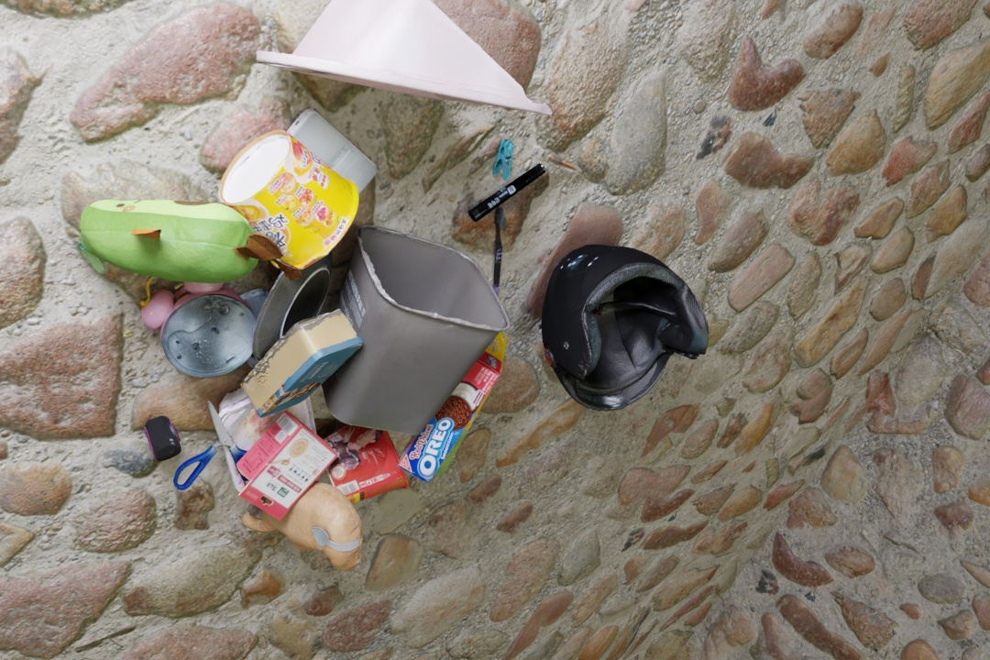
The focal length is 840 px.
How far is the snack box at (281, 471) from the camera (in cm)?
118.5
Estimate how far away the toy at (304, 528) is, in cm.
127.6
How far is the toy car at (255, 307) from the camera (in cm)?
112.3
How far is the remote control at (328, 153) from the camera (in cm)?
103.5
